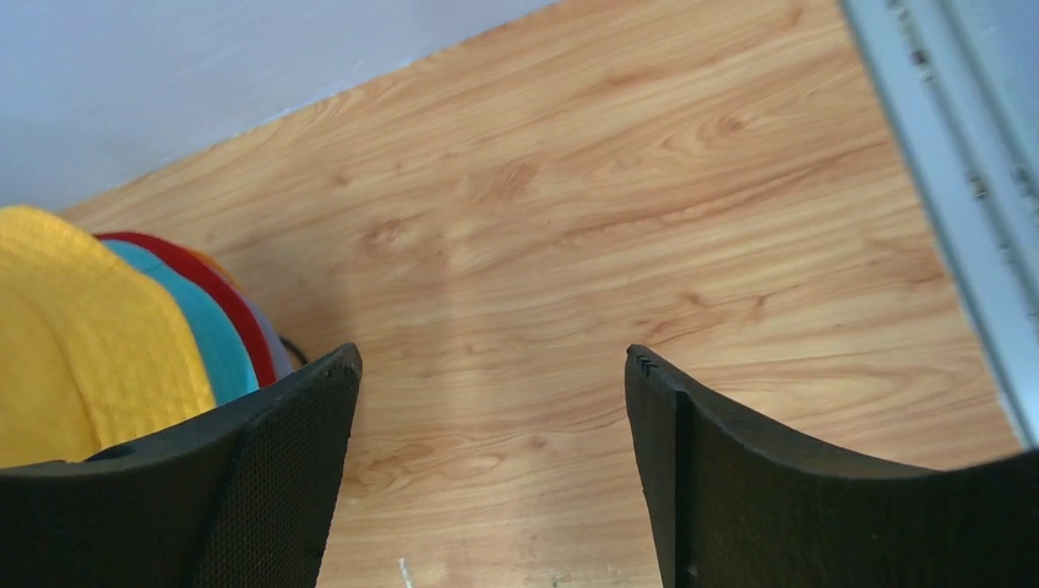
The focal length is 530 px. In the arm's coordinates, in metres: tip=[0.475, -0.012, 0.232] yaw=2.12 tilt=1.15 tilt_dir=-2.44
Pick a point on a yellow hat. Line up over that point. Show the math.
Yellow hat: at (102, 370)
Going straight down, the gripper lands at: (612, 398)
Gap right in the picture: about -0.200 m
Gap up in the picture: about 0.005 m
Picture right, in the arm's axes = (cos(yaw), sin(yaw)) = (cos(2.12), sin(2.12)) = (-0.522, 0.853)
Picture up, in the arm's axes = (-sin(yaw), cos(yaw)) = (-0.853, -0.522)
Move = gap right * picture right + gap up * picture up = -0.200 * (-0.522, 0.853) + 0.005 * (-0.853, -0.522) = (0.100, -0.173) m
New position = tip + move = (0.475, -0.012) + (0.100, -0.173) = (0.575, -0.185) m
Length of the move = sqrt(0.100^2 + (-0.173)^2) = 0.200 m
Lined up already (within 0.02 m)? 0.200 >= 0.02, so no
